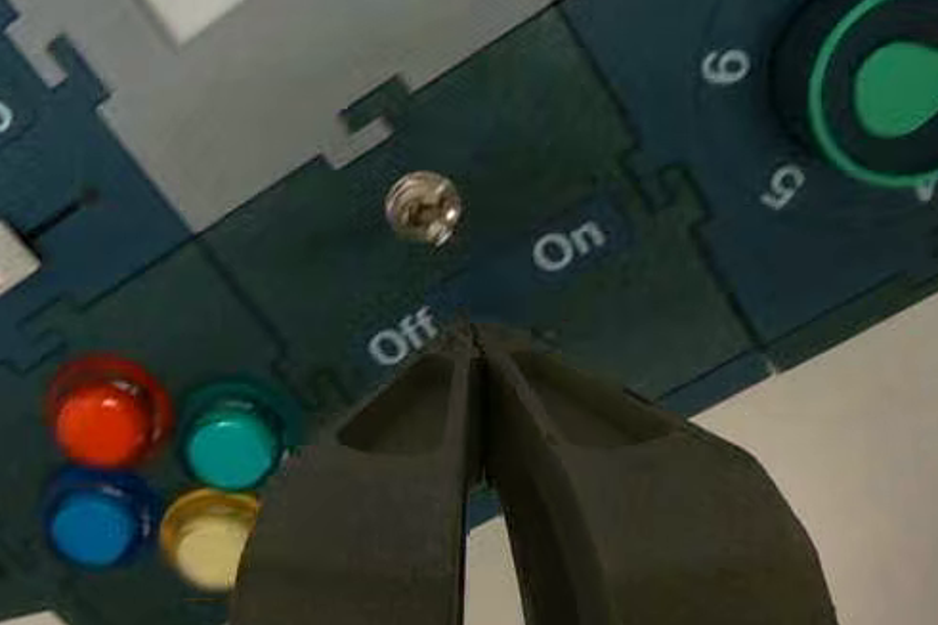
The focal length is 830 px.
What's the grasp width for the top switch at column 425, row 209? It's about 1.8 centimetres across.
